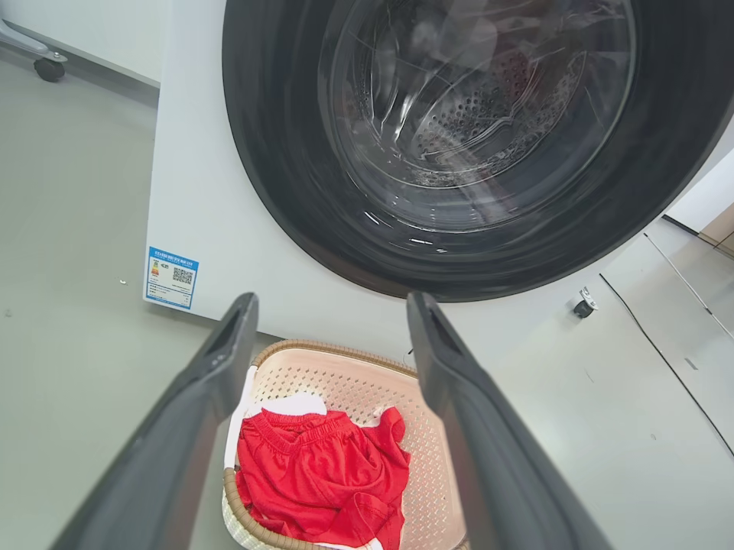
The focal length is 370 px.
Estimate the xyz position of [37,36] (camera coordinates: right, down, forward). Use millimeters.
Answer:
(-971, -713, 989)

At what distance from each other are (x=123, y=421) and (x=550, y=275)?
0.599 metres

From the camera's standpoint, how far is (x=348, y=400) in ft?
1.811

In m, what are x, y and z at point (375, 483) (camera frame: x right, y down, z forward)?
(0.012, 0.270, 0.464)

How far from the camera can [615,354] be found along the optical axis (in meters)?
1.262

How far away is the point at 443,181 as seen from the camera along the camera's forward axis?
1.649 ft

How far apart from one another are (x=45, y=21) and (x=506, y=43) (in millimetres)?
1315

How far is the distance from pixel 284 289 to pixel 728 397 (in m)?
1.727

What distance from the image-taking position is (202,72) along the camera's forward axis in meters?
0.382

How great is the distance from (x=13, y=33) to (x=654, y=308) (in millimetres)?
2475

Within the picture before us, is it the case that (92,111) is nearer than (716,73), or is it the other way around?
(716,73)

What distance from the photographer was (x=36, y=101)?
76.8cm

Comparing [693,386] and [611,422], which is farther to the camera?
[693,386]

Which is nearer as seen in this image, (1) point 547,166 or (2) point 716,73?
(2) point 716,73

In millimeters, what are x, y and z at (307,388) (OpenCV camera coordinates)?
(-87, 168, 533)

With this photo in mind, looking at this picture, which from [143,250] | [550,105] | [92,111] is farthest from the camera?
[92,111]

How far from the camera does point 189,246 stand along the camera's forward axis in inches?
20.58

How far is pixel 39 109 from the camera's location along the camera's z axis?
29.82 inches

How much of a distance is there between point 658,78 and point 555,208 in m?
0.161

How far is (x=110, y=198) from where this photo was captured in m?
0.685

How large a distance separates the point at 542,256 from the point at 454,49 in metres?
0.278

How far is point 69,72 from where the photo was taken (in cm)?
91.3

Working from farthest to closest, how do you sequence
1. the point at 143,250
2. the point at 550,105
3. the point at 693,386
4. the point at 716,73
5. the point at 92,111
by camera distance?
the point at 693,386 → the point at 92,111 → the point at 143,250 → the point at 550,105 → the point at 716,73
